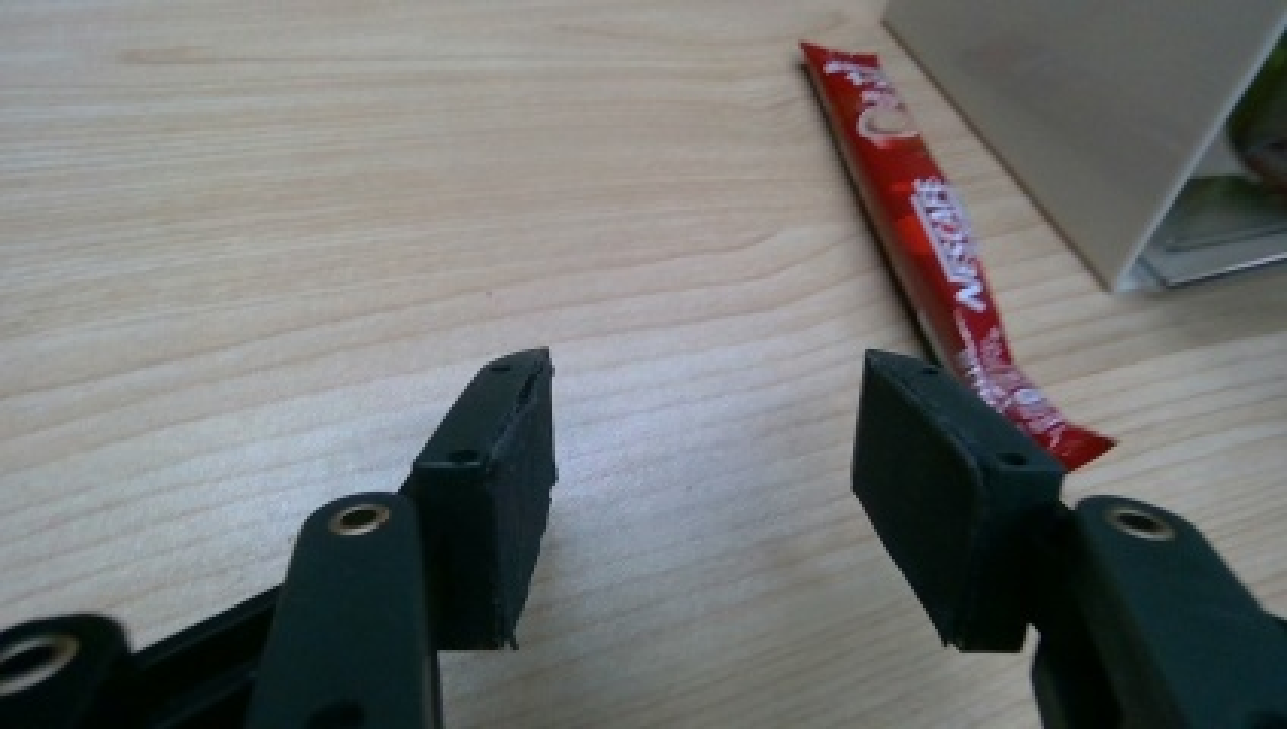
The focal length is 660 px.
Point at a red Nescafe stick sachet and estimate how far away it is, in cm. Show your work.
Position in the image: (909, 198)
Edge pixels: (899, 281), (968, 238)
Size in the image = sqrt((968 - 899)**2 + (281 - 238)**2) = 81 px
Physical size ~ 1.7 cm
Depth = focal length * physical size / size in the image = 660 * 1.7 / 81 = 13.9 cm
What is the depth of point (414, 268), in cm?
14.5
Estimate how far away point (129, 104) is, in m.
0.163
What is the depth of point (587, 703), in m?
0.103
